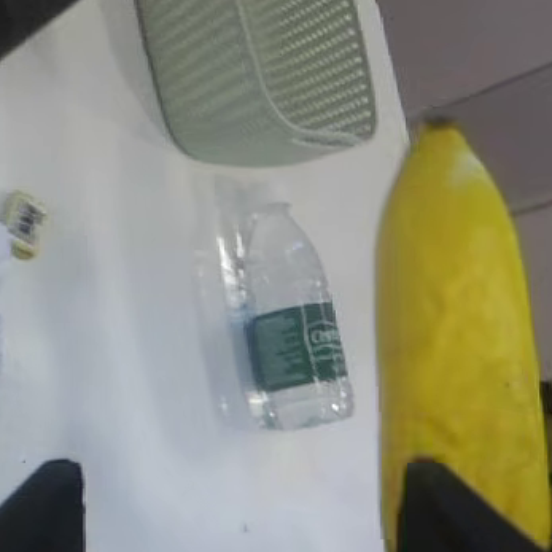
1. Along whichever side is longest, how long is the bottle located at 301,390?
approximately 15.1 cm
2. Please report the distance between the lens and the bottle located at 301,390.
approximately 51.1 cm
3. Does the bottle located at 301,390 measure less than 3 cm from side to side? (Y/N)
N
